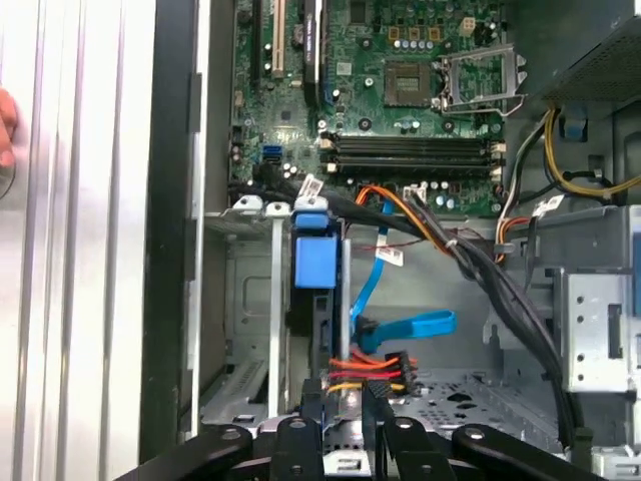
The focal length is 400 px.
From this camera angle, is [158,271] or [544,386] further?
[544,386]

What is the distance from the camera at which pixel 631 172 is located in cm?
34.5

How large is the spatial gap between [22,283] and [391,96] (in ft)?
1.26

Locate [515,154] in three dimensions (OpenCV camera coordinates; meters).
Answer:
(0.181, -0.083, 0.362)

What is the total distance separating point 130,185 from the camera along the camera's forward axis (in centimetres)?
37.6

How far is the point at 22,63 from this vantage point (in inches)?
15.00

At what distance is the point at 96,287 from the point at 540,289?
409 millimetres

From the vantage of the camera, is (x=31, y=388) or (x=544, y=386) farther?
(x=31, y=388)

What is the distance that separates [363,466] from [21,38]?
1.565 ft

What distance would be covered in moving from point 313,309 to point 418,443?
11.9cm

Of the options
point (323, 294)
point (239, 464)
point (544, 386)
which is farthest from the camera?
point (544, 386)

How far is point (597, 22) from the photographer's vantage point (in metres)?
0.25

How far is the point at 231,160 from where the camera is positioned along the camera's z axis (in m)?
0.35

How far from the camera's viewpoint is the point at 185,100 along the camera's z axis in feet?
0.65

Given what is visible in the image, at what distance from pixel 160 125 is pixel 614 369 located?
26.4 centimetres

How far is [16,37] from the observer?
1.254ft

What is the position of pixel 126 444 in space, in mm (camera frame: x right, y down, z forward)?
(-179, 186, 367)

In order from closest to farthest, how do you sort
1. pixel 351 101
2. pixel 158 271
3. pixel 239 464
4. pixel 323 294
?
pixel 239 464, pixel 158 271, pixel 323 294, pixel 351 101

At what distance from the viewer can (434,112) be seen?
357 millimetres

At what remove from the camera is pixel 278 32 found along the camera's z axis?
34.9 centimetres

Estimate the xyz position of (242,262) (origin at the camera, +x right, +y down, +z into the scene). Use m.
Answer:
(-0.069, 0.016, 0.367)

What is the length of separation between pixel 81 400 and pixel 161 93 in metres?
0.31

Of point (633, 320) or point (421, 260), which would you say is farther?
point (421, 260)
